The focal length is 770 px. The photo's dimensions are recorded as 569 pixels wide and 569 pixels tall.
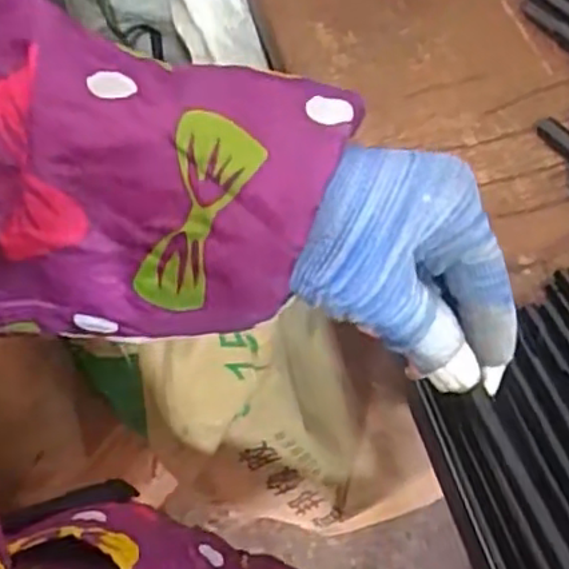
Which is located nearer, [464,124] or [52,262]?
[52,262]

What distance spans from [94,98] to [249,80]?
0.055 m

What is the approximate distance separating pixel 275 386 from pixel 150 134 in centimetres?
44.5

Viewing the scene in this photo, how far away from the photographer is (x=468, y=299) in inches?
10.61

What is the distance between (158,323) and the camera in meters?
0.283

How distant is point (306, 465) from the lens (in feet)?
2.405

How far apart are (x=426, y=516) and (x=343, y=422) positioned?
0.721ft

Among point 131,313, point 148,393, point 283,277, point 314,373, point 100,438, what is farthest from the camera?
point 314,373

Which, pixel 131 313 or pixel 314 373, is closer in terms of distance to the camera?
pixel 131 313

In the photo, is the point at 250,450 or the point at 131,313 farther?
the point at 250,450

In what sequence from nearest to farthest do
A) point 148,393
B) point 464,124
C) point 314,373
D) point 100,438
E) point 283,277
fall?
point 283,277
point 464,124
point 148,393
point 100,438
point 314,373

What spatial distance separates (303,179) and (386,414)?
0.623 meters

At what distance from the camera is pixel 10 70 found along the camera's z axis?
0.904 ft

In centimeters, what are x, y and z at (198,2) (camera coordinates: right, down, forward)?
(-5.7, -19.0, 51.3)

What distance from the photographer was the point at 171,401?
1.951 ft

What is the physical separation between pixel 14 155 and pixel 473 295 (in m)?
0.165

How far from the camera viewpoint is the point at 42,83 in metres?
0.266

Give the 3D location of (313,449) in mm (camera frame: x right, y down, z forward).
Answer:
(28, 153, 726)

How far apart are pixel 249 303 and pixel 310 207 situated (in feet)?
0.134

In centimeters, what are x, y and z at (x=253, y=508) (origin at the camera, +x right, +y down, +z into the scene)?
(-2.9, 21.3, 75.1)

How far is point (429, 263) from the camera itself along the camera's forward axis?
267 mm

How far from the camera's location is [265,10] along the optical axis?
19.87 inches

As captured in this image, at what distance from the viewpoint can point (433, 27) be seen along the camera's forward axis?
0.474 meters
